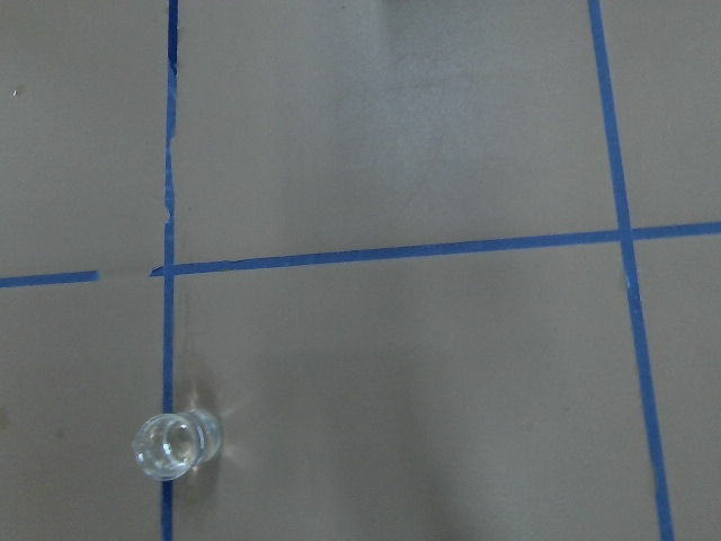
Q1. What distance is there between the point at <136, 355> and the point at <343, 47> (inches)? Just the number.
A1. 13.9

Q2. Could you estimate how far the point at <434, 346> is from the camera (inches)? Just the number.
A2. 17.7

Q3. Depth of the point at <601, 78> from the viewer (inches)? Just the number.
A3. 18.2

